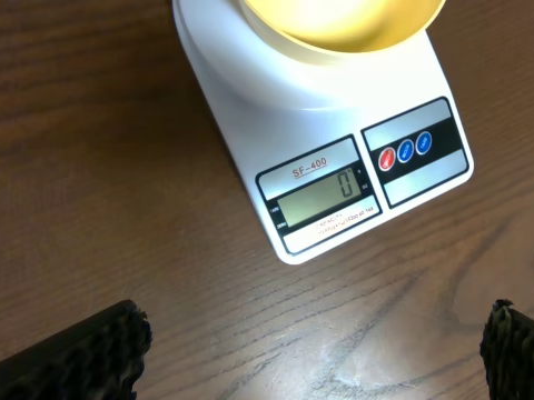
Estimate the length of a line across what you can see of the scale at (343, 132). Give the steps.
Physical span ≈ 15.0 cm
Edges: (224, 137), (431, 45)
Apparent span = sqrt((431 - 224)^2 + (137 - 45)^2) = 227 px
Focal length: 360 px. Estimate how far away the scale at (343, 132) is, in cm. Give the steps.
Depth = focal length * physical span / apparent span = 360 * 15.0 / 227 = 23.8 cm
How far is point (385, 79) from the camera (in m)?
0.233
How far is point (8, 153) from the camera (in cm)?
20.5
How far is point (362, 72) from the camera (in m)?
0.217
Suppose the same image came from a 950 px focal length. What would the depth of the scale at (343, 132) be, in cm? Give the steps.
Depth = focal length * physical span / apparent span = 950 * 15.0 / 227 = 62.8 cm
